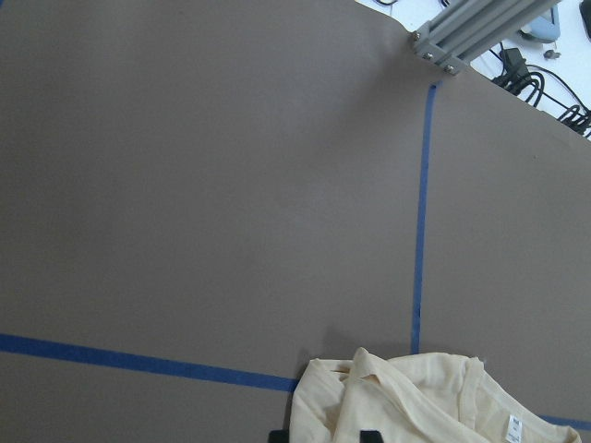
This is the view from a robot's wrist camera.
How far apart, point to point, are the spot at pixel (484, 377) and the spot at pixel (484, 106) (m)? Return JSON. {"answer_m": 0.322}
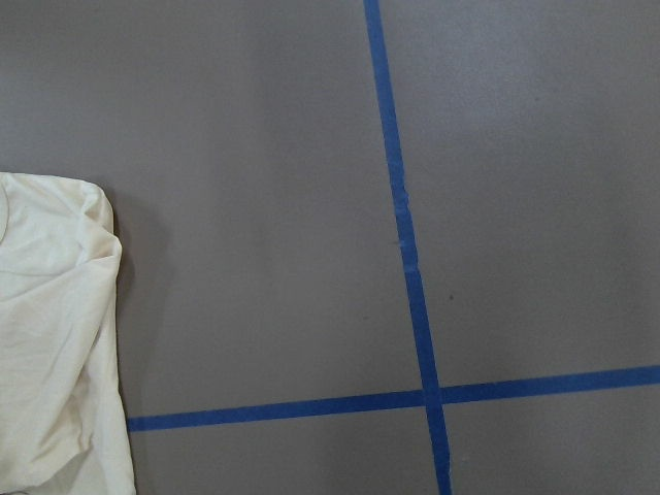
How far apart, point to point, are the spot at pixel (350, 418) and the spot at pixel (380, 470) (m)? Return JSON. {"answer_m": 0.035}
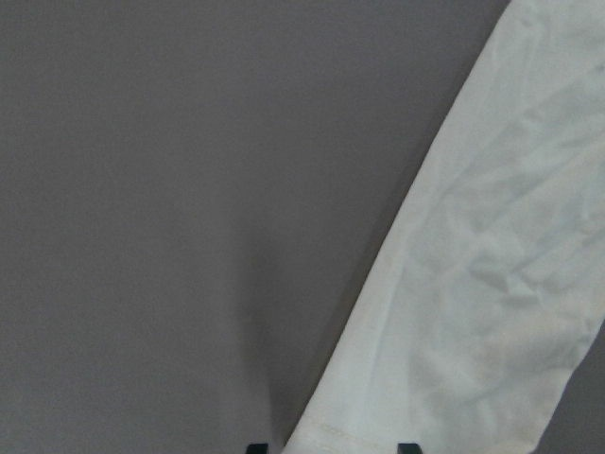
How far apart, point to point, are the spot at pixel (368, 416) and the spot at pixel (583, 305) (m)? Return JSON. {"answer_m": 0.106}
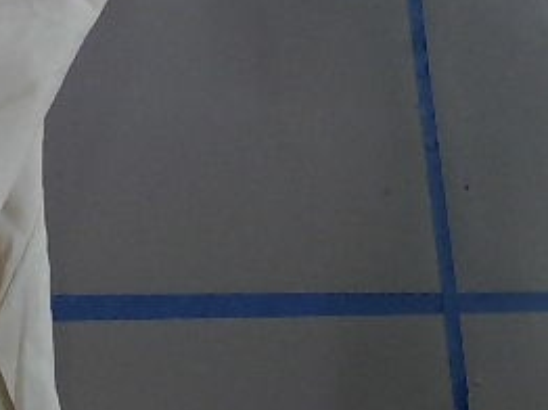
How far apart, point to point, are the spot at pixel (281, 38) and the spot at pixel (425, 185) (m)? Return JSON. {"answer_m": 0.104}
